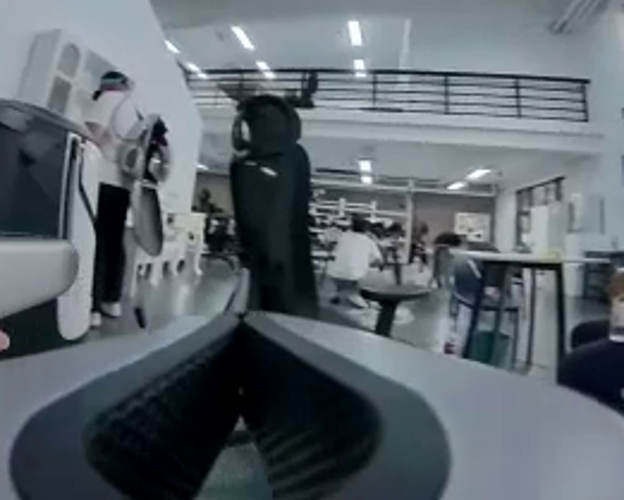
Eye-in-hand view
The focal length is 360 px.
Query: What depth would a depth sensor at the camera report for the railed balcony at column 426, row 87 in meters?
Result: 5.5 metres.
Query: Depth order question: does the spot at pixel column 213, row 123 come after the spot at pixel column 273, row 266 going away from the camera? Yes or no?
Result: Yes.
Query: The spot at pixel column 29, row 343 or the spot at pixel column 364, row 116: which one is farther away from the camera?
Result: The spot at pixel column 364, row 116.
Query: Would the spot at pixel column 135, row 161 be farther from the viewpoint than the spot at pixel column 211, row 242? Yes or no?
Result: No.
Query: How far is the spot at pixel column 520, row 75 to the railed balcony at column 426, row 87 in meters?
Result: 1.5 metres.
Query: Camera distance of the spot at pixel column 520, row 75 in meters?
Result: 5.1 metres.
